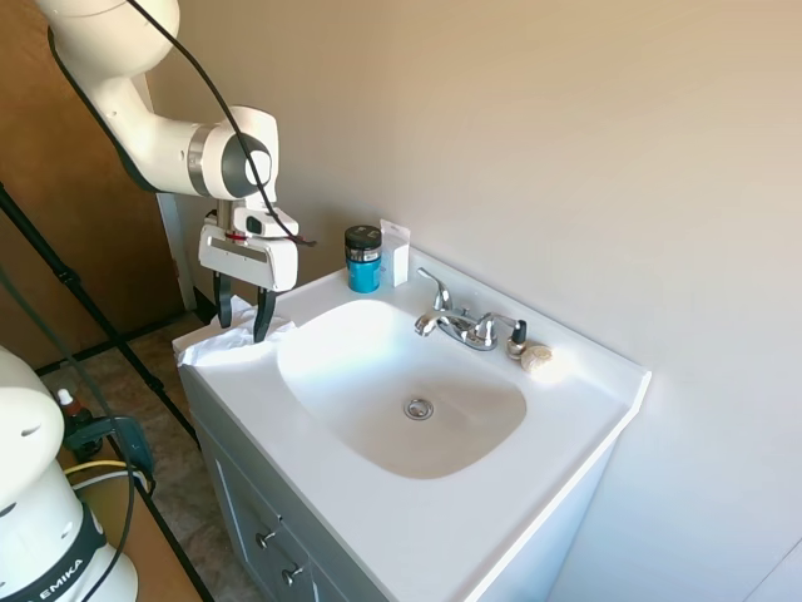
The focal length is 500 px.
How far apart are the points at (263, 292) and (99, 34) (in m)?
0.40
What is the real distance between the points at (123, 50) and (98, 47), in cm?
1.9
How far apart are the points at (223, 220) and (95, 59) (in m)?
0.30
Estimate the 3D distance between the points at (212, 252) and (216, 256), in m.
0.01
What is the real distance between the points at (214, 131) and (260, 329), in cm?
30.1
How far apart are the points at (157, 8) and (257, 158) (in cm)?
23.8
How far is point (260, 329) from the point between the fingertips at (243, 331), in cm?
5.5
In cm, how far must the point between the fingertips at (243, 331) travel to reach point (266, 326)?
5.5
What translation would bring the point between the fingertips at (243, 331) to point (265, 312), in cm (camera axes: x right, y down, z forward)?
4.8, -3.2, -4.5
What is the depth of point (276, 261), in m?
0.72
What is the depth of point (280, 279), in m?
0.72
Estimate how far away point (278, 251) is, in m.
0.72
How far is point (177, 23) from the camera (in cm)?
46.7
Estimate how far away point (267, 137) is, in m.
0.71
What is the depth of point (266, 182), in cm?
69.4
